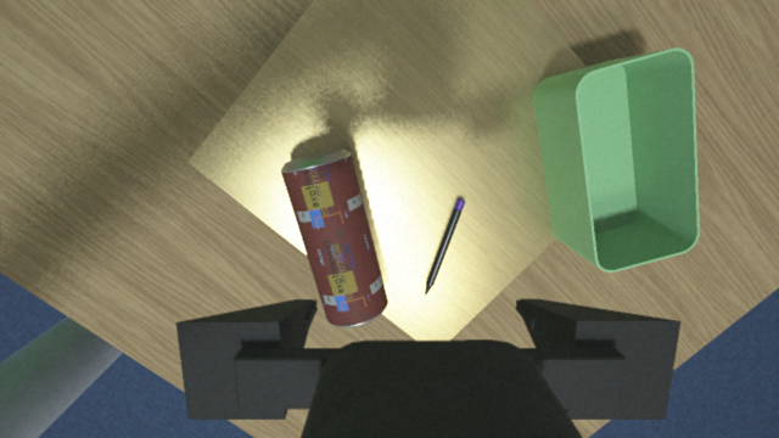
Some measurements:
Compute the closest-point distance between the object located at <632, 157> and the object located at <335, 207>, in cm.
15.0

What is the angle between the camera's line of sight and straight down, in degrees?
17

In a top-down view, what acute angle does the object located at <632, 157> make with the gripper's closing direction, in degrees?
75

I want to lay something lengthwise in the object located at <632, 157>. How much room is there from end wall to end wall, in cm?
14.0

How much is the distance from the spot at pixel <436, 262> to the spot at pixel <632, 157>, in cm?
18.7

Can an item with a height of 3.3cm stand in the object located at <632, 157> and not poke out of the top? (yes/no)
Yes

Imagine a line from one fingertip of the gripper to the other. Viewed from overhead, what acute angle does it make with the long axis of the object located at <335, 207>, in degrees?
77

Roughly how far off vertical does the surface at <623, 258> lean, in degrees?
0

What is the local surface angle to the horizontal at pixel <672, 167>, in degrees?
90

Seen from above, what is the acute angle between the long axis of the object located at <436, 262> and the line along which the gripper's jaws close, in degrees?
72

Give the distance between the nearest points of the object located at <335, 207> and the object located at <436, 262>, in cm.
3.8

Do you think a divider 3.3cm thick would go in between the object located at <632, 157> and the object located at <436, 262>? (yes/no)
Yes

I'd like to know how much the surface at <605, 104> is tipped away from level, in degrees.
0

